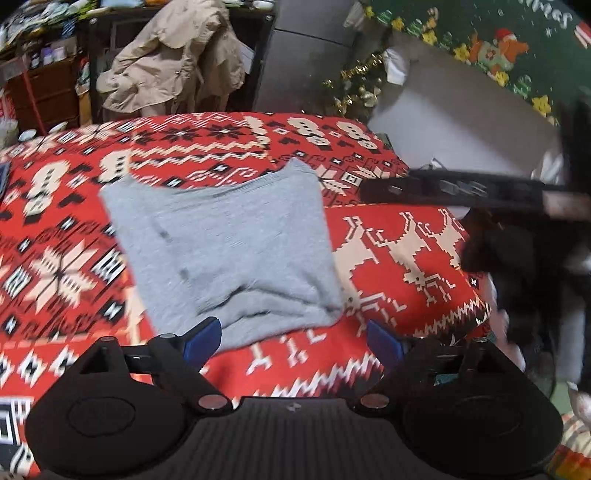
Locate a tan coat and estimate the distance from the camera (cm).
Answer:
(174, 59), 69.7 cm

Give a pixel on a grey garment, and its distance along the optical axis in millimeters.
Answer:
(229,244), 278 millimeters

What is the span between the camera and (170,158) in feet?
1.216

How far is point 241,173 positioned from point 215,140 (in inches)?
4.21

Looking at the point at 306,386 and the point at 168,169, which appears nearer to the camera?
the point at 306,386

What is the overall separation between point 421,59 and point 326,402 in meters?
1.498

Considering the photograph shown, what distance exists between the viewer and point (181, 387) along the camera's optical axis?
6.6 cm

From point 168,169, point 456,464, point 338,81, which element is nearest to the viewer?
point 456,464

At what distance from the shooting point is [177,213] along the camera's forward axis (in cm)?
28.2

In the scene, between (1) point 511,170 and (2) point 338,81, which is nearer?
(1) point 511,170

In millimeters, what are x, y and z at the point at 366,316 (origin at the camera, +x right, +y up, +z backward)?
(77, -63, -283)

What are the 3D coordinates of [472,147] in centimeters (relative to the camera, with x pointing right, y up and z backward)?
(76.8, 47.3, -93.1)

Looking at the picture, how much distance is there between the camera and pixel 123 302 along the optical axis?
22.2cm

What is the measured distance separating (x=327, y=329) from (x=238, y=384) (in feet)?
0.338

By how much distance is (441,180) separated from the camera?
0.475 feet

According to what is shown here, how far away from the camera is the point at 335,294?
0.899 feet

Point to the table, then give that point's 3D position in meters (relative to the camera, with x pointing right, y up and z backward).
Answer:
[406, 251], at (0.159, 0.008, -0.368)

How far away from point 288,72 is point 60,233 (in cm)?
154.5

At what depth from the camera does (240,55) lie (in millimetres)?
915

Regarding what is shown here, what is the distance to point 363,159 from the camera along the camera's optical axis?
0.510m
